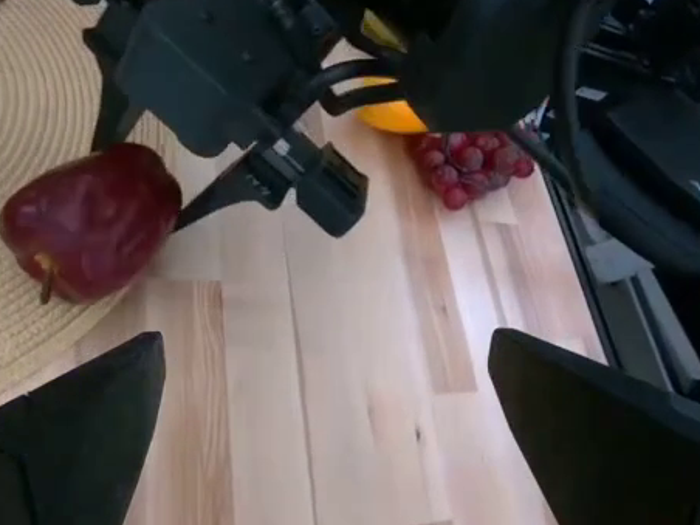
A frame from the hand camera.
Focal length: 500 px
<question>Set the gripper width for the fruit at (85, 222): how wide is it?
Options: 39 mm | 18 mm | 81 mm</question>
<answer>81 mm</answer>
